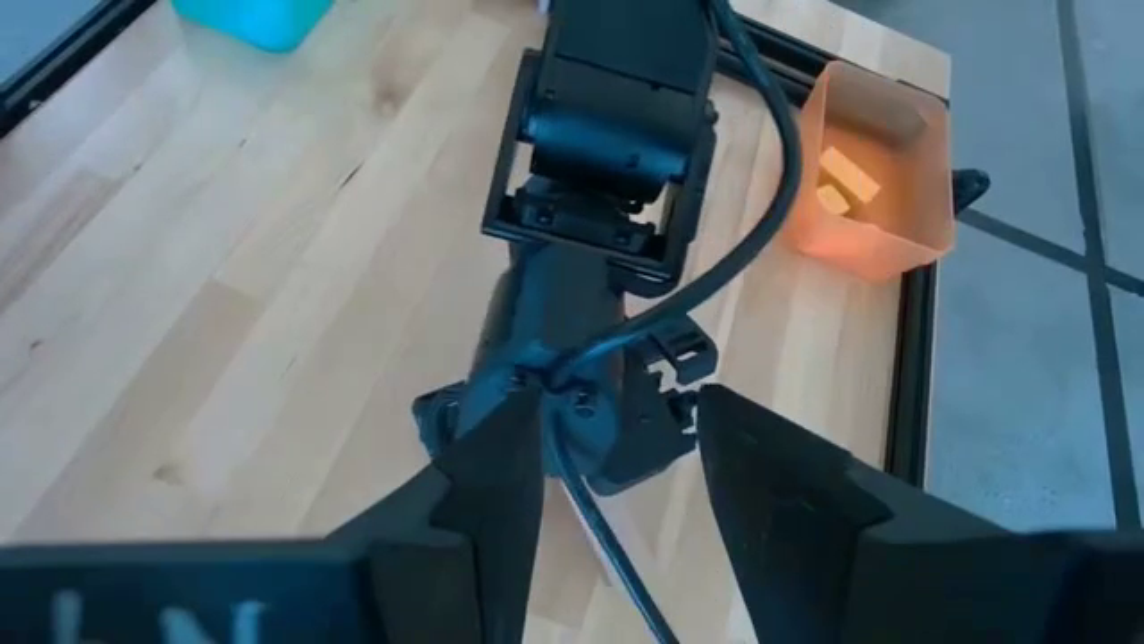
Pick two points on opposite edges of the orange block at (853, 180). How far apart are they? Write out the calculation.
Real span ≈ 6.3 cm
Edge pixels: (822, 153), (873, 198)
Span in pixels = √((873 - 822)² + (198 - 153)²) = 68 px
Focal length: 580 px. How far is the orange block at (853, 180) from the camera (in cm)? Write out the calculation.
Distance = focal length × real span / span in pixels = 580 × 6.3 / 68 = 53.7 cm
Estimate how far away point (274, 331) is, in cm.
40.3
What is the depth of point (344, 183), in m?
0.46
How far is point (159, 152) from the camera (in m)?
0.44
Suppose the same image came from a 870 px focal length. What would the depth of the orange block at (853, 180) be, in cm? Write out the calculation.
Distance = focal length × real span / span in pixels = 870 × 6.3 / 68 = 80.6 cm
